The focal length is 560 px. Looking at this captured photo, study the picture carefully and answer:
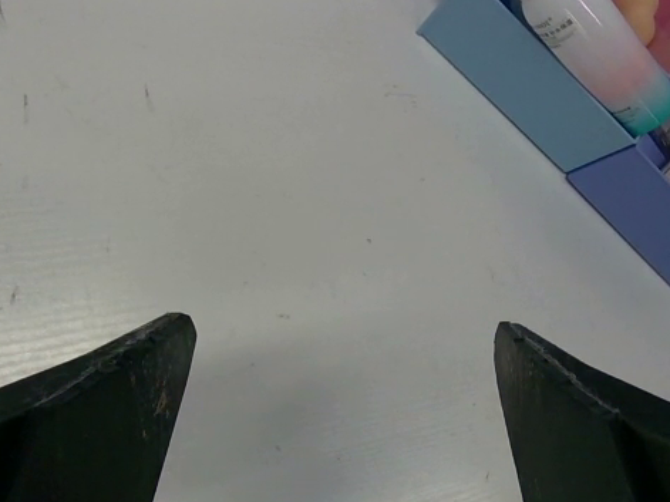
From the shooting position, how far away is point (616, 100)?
36.7 cm

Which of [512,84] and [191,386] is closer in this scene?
[191,386]

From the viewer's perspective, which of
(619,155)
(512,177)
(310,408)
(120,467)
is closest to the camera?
(120,467)

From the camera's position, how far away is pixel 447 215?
1.309 feet

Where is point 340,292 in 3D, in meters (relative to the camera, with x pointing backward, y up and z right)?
(-0.357, -0.026, 0.004)

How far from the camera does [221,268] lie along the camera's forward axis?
1.092 feet

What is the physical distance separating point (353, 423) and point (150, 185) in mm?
187

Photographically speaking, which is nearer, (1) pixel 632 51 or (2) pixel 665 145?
(1) pixel 632 51

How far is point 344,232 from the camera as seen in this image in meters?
0.367

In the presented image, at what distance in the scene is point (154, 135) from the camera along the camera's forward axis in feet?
1.098

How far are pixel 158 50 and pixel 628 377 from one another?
41.6 centimetres

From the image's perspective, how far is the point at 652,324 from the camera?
0.453m

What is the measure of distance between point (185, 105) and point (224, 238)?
0.276 ft

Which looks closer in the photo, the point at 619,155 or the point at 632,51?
the point at 632,51

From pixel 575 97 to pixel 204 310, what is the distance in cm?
28.5

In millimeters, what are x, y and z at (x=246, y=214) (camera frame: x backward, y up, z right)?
(-345, 22, -53)

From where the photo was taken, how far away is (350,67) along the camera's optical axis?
1.294ft

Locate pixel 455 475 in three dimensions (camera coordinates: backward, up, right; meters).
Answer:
(-0.360, -0.148, 0.080)

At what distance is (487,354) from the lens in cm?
38.8

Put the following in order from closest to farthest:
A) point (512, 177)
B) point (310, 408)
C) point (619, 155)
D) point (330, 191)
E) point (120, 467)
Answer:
point (120, 467) → point (310, 408) → point (330, 191) → point (619, 155) → point (512, 177)

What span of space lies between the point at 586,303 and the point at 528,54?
195mm

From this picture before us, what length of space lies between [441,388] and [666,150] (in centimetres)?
31.7

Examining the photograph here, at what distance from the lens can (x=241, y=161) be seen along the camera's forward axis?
351mm
